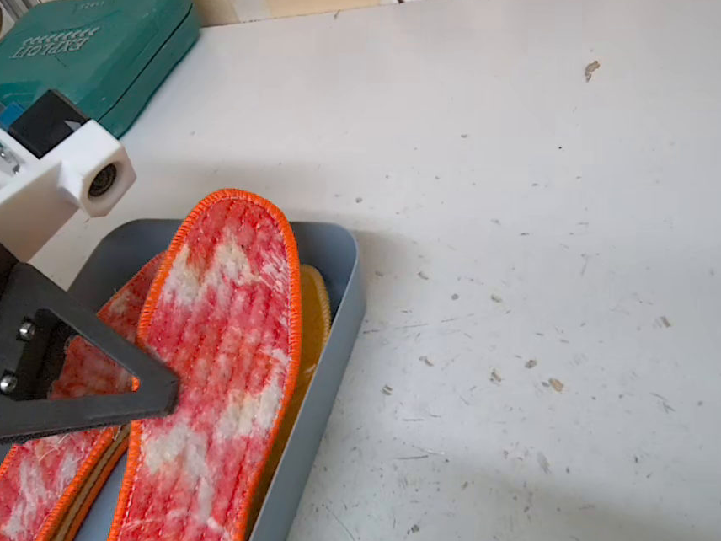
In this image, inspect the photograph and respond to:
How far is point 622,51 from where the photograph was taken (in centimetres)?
40.7

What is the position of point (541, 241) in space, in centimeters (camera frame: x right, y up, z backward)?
(9.5, 1.2, -32.1)

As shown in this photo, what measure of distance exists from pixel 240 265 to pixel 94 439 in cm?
11.8

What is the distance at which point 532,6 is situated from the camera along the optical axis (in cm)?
47.2

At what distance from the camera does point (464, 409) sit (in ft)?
0.88

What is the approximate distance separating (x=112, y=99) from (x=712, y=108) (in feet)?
1.50

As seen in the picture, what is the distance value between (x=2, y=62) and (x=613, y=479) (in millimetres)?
669

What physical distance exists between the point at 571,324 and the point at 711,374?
0.06 meters

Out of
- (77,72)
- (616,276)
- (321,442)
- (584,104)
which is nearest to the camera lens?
(321,442)

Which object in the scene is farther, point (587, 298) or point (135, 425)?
point (587, 298)

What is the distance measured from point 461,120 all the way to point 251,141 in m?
0.17

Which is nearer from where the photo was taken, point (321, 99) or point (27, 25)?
point (321, 99)

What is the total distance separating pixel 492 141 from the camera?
15.07 inches

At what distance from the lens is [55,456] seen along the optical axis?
27.5 centimetres

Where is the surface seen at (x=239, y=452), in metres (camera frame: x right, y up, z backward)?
(-0.051, -0.072, -0.229)

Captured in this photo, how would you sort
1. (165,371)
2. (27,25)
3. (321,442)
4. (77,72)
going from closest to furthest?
(165,371), (321,442), (77,72), (27,25)

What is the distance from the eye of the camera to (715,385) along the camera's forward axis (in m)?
0.25

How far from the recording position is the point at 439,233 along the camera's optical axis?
1.127 feet

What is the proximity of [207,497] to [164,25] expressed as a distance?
0.49m

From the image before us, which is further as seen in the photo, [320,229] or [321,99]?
[321,99]

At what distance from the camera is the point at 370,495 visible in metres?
0.25

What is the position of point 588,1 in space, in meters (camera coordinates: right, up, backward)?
(0.161, 0.178, -0.455)

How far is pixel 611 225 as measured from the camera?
316 millimetres
